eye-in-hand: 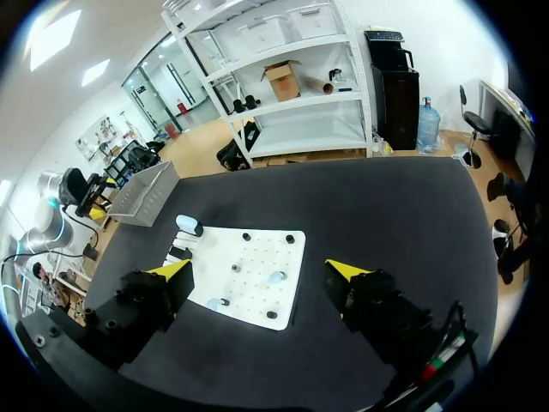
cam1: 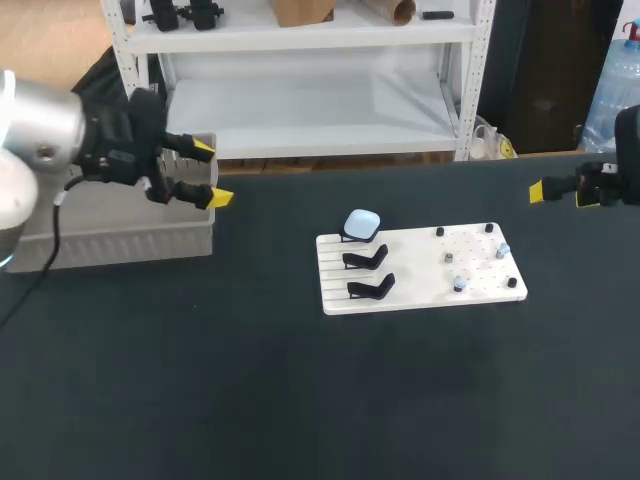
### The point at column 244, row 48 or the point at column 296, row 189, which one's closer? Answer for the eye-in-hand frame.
the point at column 296, row 189

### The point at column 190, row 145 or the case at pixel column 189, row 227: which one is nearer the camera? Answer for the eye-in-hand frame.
the case at pixel column 189, row 227

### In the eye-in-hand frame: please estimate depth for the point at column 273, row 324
approx. 20.7 centimetres

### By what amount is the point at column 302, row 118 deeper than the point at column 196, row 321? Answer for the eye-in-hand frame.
approx. 146.6 centimetres

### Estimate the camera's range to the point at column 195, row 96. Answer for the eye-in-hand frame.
approx. 322.8 centimetres

